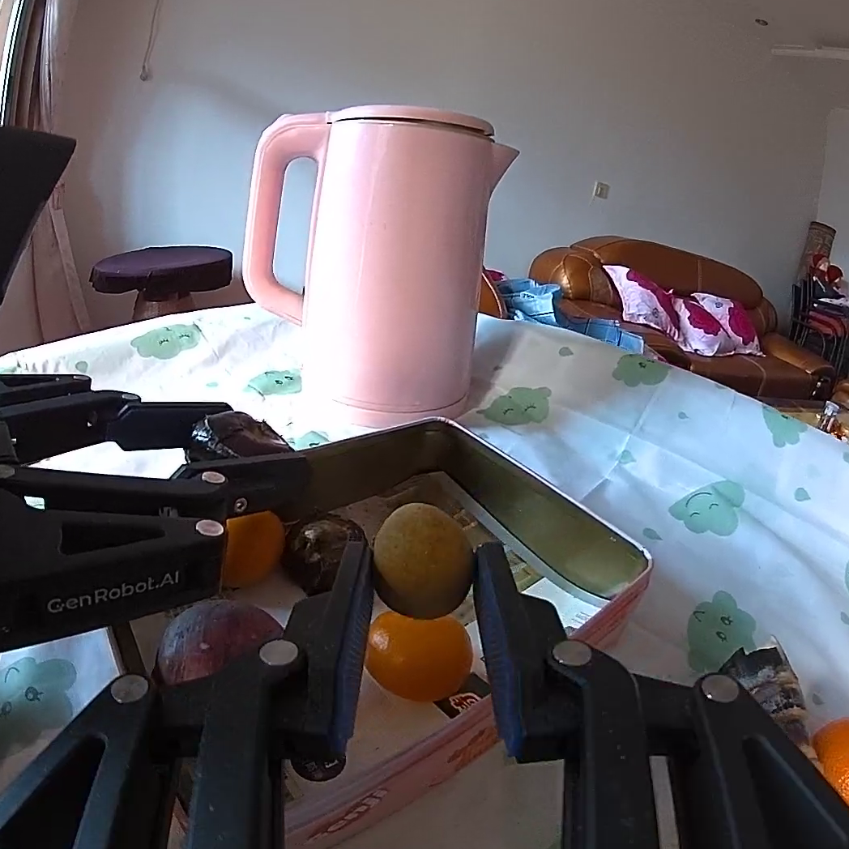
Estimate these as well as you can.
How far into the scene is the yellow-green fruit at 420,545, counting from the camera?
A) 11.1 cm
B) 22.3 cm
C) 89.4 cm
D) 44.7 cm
A)
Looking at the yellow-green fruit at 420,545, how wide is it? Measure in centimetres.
2.3 cm.
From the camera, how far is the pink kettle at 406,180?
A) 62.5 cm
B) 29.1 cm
B)
